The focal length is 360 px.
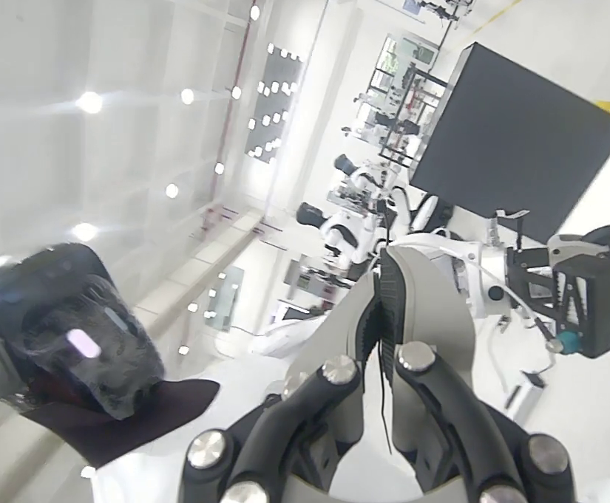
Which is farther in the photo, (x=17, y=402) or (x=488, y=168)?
(x=488, y=168)

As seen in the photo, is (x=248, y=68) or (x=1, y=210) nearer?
(x=1, y=210)

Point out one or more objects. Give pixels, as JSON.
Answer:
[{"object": "black strand", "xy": [383, 395]}]

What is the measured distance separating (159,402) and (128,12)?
17.729 ft

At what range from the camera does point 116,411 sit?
441mm

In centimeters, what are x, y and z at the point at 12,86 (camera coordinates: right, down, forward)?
(-275.0, -156.5, 371.1)

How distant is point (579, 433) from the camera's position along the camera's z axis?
3.688 ft

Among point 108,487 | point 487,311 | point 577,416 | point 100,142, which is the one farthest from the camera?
point 100,142

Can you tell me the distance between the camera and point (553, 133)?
153.1 centimetres

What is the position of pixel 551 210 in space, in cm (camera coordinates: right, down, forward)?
(132.7, -22.6, 168.6)

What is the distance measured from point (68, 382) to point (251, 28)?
7427 millimetres

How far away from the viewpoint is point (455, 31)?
17.458 ft

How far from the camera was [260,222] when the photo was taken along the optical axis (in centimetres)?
763.6

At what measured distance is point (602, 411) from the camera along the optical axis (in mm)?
1064

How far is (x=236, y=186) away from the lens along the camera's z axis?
25.742ft

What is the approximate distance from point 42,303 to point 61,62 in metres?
4.72

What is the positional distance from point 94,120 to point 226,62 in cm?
279.3

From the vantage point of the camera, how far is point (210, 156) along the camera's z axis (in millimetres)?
6899
